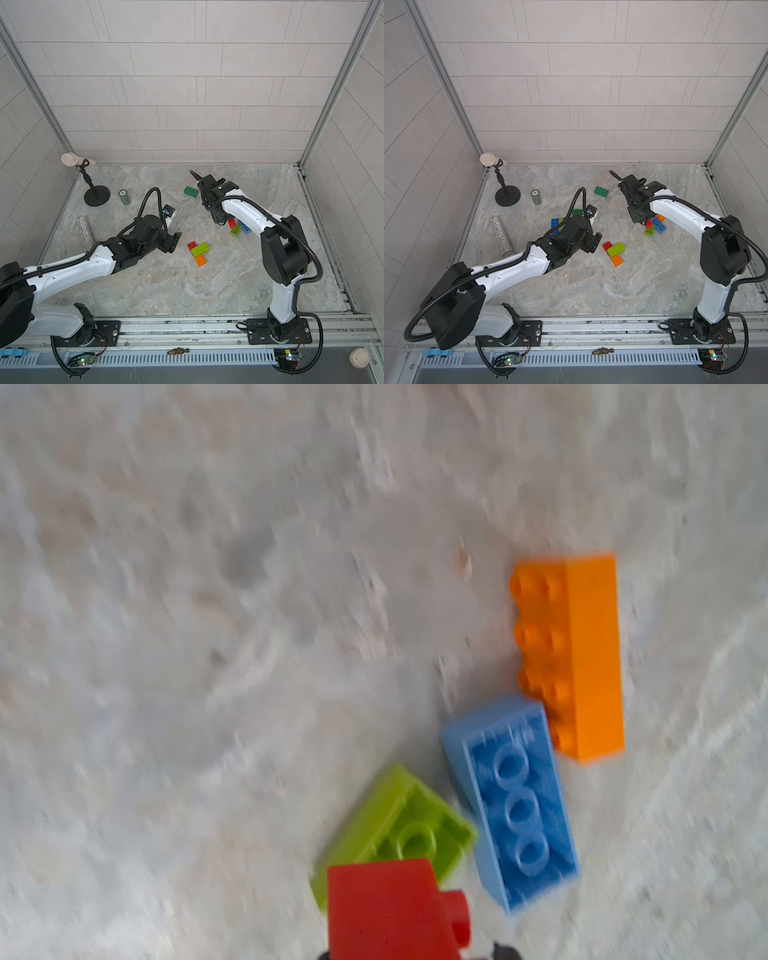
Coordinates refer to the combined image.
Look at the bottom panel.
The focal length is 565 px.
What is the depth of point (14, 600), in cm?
15.7
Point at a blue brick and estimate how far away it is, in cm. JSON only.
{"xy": [517, 810], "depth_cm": 19.9}
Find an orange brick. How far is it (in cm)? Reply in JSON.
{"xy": [573, 656], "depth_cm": 18.3}
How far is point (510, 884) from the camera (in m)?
0.202
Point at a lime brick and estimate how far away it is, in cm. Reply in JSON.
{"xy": [403, 826], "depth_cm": 18.2}
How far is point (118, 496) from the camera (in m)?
0.163
